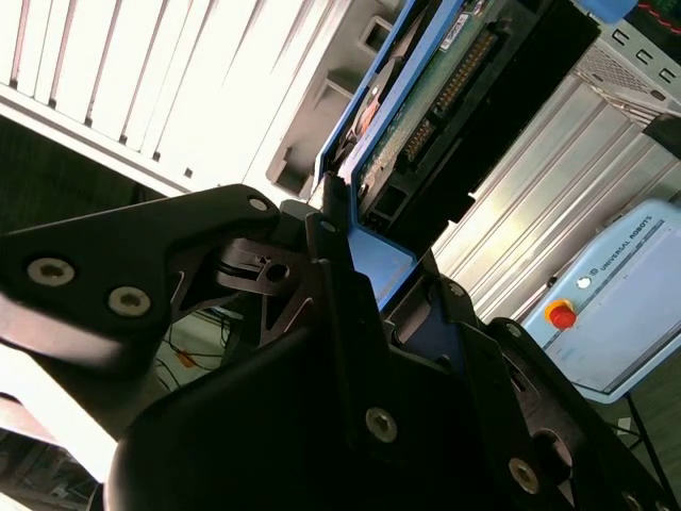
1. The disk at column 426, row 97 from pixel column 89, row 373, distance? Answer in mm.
110mm.
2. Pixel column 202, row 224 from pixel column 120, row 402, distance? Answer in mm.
41mm.
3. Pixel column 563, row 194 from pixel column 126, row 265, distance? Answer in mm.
525mm.
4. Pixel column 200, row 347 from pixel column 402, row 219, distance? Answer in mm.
1551mm.
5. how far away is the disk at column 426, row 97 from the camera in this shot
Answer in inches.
5.0in.
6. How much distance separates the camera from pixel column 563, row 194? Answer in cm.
49.7cm.
